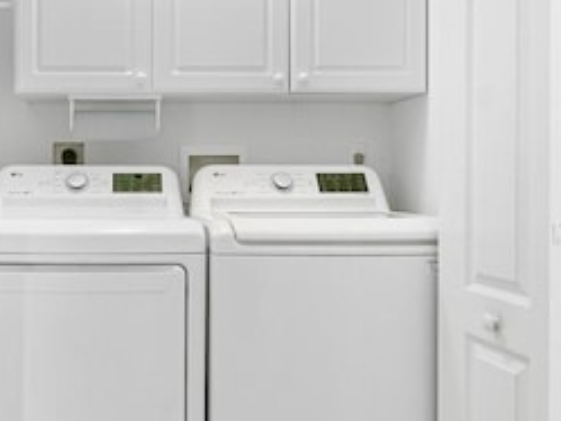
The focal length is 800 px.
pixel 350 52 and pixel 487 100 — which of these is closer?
pixel 487 100

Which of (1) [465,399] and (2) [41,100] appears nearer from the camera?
(1) [465,399]

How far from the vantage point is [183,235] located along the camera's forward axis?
2.11 meters

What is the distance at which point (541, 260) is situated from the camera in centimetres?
166

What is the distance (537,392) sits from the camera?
5.61 feet

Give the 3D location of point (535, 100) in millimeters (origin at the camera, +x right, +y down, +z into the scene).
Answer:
(482, -218, 1700)

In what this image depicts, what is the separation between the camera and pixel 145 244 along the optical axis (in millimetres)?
2079

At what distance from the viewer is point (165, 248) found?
210 centimetres

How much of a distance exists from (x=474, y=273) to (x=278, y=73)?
1040mm

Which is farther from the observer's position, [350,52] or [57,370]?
[350,52]

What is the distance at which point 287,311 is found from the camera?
84.3 inches

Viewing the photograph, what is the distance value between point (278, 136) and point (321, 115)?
0.18 meters

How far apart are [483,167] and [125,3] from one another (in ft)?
4.16

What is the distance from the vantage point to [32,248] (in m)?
2.00

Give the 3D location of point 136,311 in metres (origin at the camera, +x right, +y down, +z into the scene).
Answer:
(-0.38, 0.27, 2.08)

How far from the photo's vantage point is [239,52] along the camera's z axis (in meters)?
2.68

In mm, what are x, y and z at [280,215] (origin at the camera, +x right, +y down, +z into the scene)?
(-10, 14, 2751)

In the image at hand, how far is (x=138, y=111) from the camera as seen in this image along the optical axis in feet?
9.30

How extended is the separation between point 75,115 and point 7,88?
268 mm

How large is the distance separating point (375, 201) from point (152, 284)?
3.35ft

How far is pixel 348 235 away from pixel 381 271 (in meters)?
0.13
